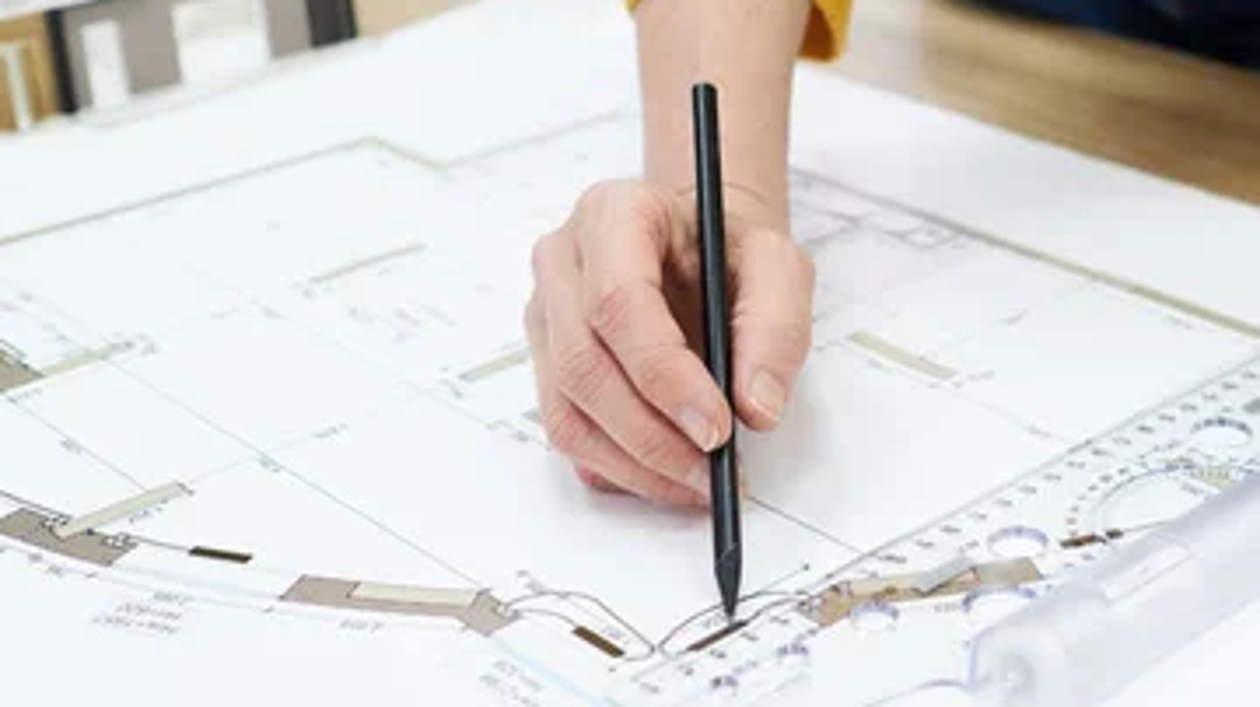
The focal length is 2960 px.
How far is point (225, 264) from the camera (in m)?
1.048
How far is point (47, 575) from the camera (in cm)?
85.1
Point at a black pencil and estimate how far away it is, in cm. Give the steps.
Location: (715, 334)
Edge pixels: (701, 82), (729, 614)
Span in pixels = sqrt((729 - 701)^2 + (614 - 82)^2) = 533 px
Real span: about 16.0 cm
Distance = focal length * real span / span in pixels = 2960 * 16.0 / 533 = 88.9 cm
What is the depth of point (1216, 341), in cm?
100.3
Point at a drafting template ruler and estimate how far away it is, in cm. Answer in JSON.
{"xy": [1002, 551], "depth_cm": 87.2}
